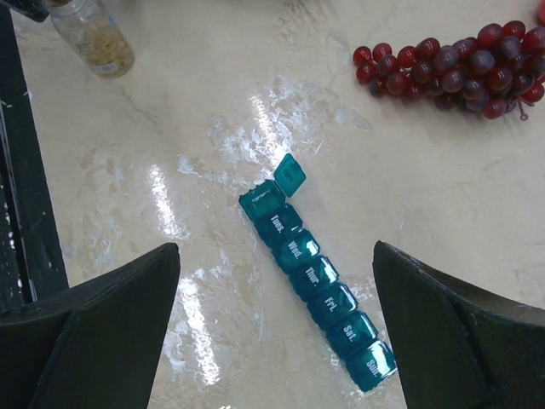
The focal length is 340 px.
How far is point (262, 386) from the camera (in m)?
0.297
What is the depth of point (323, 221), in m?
0.330
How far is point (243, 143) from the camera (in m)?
0.350
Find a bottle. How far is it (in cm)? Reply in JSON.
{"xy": [82, 21], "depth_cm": 30.2}
